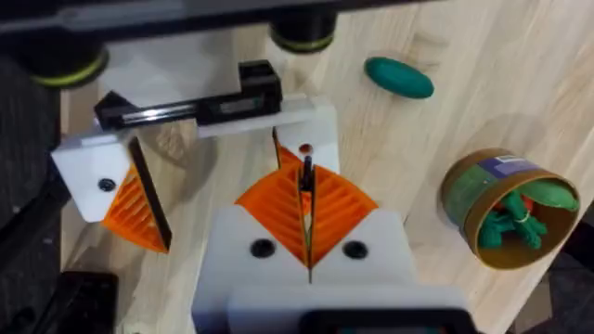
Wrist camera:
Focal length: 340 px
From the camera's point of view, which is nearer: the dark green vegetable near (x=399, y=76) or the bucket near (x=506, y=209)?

The dark green vegetable.

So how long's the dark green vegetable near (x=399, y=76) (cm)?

8.9 cm.

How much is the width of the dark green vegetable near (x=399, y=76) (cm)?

3.4 cm.

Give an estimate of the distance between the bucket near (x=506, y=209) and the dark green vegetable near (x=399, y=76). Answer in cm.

23.2 cm.

